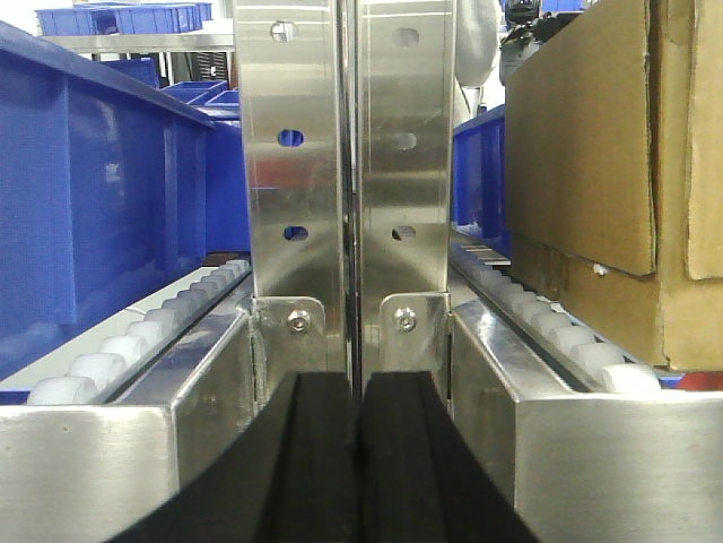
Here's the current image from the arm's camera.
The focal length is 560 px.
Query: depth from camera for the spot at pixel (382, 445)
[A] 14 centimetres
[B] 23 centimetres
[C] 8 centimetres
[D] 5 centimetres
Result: [C]
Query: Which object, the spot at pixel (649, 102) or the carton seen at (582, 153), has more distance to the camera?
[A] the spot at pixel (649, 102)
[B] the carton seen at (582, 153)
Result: [B]
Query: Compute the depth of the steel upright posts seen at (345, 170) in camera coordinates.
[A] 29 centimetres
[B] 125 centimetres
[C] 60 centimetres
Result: [A]
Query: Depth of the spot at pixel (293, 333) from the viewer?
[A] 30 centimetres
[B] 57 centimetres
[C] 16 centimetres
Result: [A]
